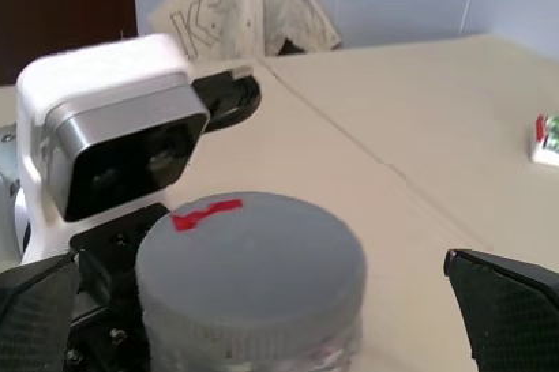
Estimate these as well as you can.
the lid - width ... 5cm.
the lid depth value ... 11cm.
